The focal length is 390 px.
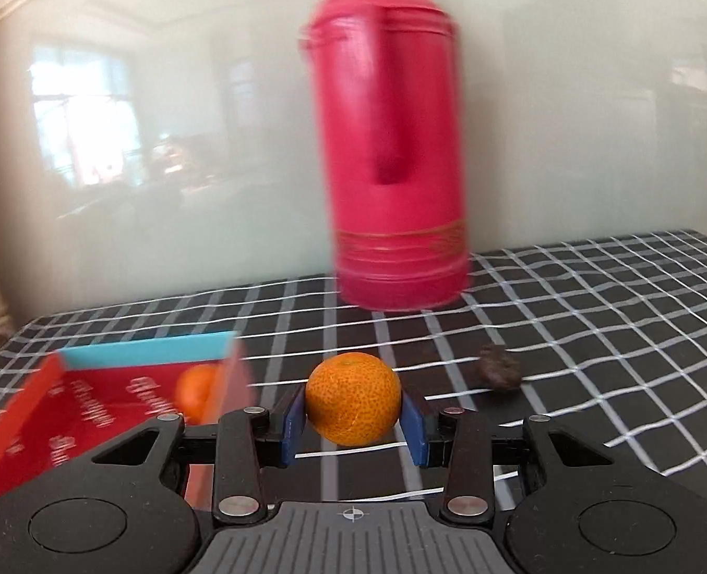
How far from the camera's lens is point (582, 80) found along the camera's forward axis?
16.34 inches

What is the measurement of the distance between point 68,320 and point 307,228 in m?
0.360

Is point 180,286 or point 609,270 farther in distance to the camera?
point 180,286

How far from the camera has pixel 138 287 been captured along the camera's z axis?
0.487 meters

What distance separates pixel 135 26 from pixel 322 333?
45.6 centimetres

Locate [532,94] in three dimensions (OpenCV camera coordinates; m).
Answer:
(0.232, -0.252, 0.424)

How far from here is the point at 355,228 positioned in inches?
13.93

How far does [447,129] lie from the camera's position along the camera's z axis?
321mm

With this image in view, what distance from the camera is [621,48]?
39.3 centimetres

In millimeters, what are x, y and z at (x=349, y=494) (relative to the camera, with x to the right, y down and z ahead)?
(-2, 110, 187)

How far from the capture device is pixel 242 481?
0.067 meters

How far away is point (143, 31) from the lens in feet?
1.196

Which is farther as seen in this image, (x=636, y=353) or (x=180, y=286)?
(x=180, y=286)

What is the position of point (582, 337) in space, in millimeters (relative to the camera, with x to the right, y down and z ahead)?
(189, 40, 282)

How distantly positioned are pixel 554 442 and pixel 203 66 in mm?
495

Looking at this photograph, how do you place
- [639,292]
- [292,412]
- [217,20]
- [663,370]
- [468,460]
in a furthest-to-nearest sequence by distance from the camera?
[217,20], [639,292], [663,370], [292,412], [468,460]

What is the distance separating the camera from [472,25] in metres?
0.389

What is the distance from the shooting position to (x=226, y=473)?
69mm

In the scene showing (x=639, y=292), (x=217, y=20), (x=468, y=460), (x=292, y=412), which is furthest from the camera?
(x=217, y=20)

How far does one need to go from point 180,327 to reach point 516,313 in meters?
0.336

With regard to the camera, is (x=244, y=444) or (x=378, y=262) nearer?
(x=244, y=444)

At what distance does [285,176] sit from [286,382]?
266mm

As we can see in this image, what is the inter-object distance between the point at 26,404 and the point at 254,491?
0.821 ft
